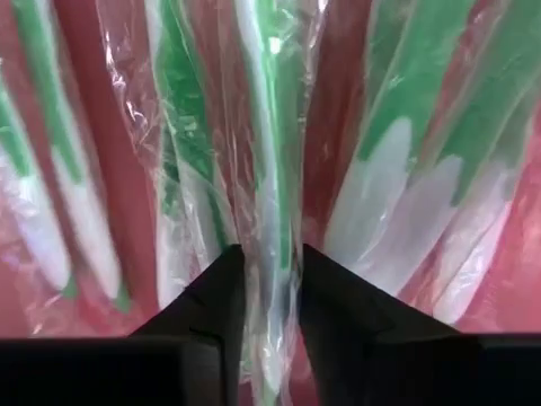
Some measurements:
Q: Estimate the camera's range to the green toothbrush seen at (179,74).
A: approximately 8.6 cm
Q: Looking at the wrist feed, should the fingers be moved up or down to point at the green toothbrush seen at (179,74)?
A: up
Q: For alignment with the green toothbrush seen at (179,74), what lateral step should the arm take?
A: left by 2.5 cm
